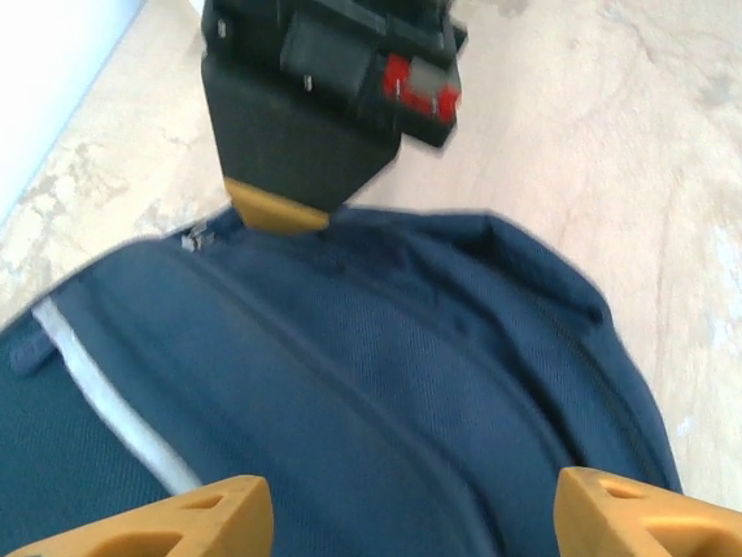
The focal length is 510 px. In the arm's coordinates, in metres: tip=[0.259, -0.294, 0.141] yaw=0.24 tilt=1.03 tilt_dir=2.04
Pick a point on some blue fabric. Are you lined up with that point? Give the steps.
Blue fabric: at (433, 343)
Going straight down, the gripper lands at: (524, 551)
Error right in the image ≈ -0.011 m
Error up in the image ≈ 0.058 m
Image right, in the arm's axes = (cos(yaw), sin(yaw)) = (cos(0.24), sin(0.24)) = (0.971, 0.238)
Image up, in the arm's axes = (-sin(yaw), cos(yaw)) = (-0.238, 0.971)
Move = error right × image right + error up × image up = -0.011 × (0.971, 0.238) + 0.058 × (-0.238, 0.971) = (-0.024, 0.054) m
New position = tip + move = (0.259, -0.294) + (-0.024, 0.054) = (0.235, -0.240) m
Length of the move = √((-0.024)² + 0.054²) = 0.059 m
Lined up (within 0.02 m)? 0.059 ≥ 0.02, so no
